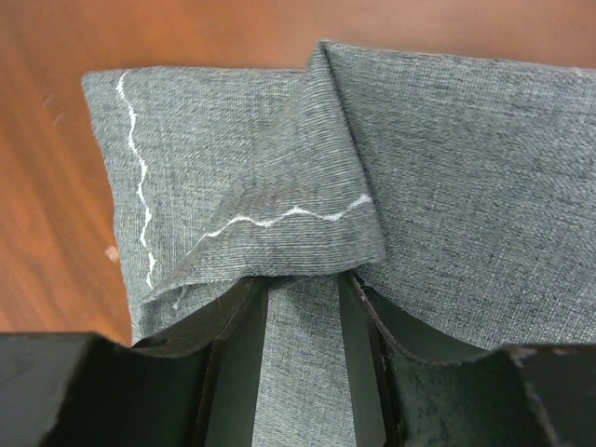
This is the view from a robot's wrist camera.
Could you check if point (11, 263) is closer to the camera than 40 cm?
A: Yes
B: No
A: Yes
What's the camera depth reading for point (89, 151)?
A: 36.1 cm
B: 18.0 cm
B: 18.0 cm
Can you tell how far point (560, 330) is from the camera?
A: 25.3 cm
B: 11.7 cm
B: 11.7 cm
how far away is point (314, 137) from the camera in this shot
A: 5.7 cm
B: 12.3 cm
C: 2.7 cm
D: 1.2 cm
B: 12.3 cm
what is distance of point (243, 206) to the camera
A: 4.0 cm
B: 7.4 cm
C: 13.5 cm
C: 13.5 cm
What's the depth to point (509, 38)?
A: 11.1 cm
B: 16.9 cm
A: 11.1 cm
camera to point (372, 37) distance pls
A: 20.8 cm
B: 12.4 cm
B: 12.4 cm
Say how far point (11, 263) is from point (243, 206).
A: 38.5 cm
B: 19.2 cm
B: 19.2 cm
